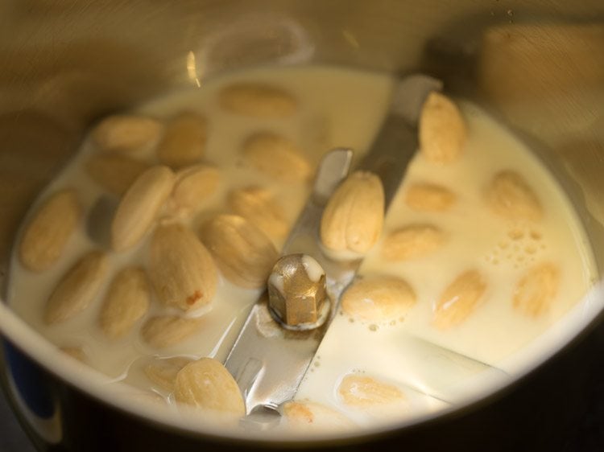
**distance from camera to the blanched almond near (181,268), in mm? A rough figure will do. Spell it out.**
three hundred forty millimetres

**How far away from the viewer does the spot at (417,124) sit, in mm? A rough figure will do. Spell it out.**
three hundred seventy-four millimetres

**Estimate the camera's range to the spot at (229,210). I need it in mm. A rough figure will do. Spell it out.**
three hundred sixty-one millimetres

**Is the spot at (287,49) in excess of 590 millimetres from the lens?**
no

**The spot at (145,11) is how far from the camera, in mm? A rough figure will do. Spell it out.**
three hundred seventy-six millimetres

